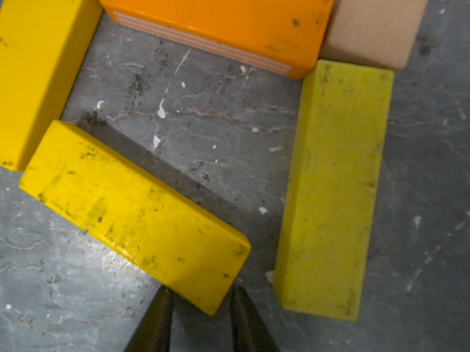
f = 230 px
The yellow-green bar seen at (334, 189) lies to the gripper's right.
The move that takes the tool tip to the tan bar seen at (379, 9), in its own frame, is 2.5 in right, 3.9 in up and 1.5 in forward.
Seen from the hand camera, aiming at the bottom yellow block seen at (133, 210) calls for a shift up.
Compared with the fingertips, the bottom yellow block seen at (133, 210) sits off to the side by 1.1 in left.
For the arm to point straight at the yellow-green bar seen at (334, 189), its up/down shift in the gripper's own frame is 1.7 in up.
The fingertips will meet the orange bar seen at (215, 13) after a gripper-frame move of 0.1 in right, 3.9 in up and 1.6 in forward.
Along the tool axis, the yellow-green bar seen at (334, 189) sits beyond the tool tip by 0.4 in.
